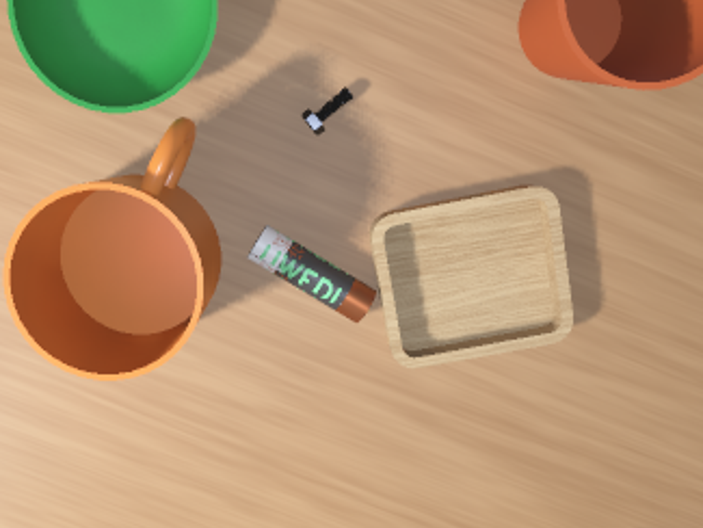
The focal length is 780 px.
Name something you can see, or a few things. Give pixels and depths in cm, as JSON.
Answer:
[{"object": "mug", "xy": [115, 269], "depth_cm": 42.4}, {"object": "bolt", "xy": [325, 111], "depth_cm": 41.3}, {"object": "battery", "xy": [312, 273], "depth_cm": 41.5}, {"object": "tray", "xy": [472, 275], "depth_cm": 43.9}, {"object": "bowl", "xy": [111, 1], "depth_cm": 40.3}]

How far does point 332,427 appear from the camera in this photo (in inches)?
17.74

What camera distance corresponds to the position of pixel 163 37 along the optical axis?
40.8 cm

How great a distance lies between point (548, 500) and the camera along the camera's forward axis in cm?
46.6

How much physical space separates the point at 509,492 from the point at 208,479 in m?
0.18

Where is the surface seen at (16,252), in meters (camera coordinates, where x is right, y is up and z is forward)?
(-0.153, 0.006, 0.348)

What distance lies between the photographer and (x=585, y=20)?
42.1cm

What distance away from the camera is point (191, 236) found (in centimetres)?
35.0

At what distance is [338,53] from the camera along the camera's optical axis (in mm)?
419

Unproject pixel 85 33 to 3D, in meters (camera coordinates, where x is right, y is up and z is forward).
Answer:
(-0.138, 0.120, 0.405)

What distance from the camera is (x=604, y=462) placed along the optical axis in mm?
464

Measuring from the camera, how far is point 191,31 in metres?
0.40
